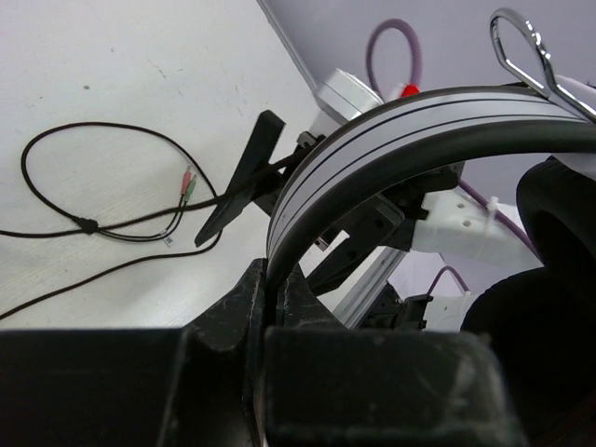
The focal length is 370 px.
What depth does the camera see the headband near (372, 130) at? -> About 104 millimeters.
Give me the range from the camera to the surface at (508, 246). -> About 354 millimeters.
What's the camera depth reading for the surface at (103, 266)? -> About 438 millimeters.
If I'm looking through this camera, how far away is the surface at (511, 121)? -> About 87 millimeters.
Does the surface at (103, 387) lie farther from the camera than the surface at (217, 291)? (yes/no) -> No.
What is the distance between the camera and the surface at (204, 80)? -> About 583 millimeters.
